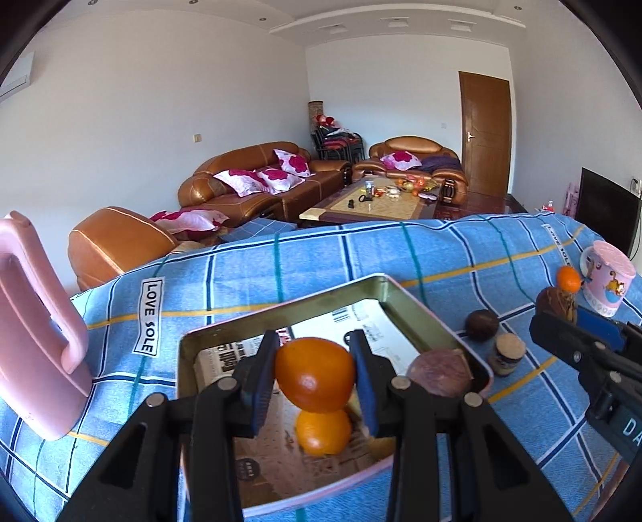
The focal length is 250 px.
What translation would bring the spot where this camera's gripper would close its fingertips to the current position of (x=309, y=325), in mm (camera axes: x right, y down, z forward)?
(-4, 13, 100)

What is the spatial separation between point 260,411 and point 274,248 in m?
0.215

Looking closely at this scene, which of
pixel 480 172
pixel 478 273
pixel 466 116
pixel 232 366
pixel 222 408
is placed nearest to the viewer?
pixel 222 408

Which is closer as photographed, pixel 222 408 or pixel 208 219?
pixel 222 408

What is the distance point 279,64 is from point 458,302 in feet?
13.429

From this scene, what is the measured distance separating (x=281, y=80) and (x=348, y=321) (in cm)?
397.0

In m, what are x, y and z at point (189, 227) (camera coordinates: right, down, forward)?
(-0.644, -0.248, 1.147)

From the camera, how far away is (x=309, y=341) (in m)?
0.107

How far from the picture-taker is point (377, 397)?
0.074 m

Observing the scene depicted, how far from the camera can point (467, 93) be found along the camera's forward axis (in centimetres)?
245.3

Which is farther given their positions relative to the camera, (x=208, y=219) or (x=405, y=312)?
(x=208, y=219)

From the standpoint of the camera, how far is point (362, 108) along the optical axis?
3315 millimetres

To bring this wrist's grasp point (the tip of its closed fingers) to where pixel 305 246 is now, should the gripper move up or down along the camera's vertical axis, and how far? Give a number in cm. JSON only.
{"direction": "up", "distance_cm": 6.7}

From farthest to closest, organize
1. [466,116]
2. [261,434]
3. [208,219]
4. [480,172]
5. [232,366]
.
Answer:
[480,172]
[466,116]
[208,219]
[232,366]
[261,434]

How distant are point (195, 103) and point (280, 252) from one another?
265.4 cm

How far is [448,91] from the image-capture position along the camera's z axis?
257.6cm

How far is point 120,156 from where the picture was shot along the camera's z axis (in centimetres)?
140.7

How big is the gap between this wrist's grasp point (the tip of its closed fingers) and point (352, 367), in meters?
0.034

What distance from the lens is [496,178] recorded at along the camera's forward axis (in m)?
2.967

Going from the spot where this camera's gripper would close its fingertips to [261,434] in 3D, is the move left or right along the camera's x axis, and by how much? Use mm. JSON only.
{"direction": "left", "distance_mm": 38}

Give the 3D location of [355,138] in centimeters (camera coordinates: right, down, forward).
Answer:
(65.5, -214.0, 340.8)

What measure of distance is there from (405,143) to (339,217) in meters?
2.610

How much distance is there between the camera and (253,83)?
2.437m

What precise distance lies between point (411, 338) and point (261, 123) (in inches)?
132.47

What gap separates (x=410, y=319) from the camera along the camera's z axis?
0.209 meters

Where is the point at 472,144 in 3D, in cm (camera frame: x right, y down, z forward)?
(250.7, -205.8, 288.7)
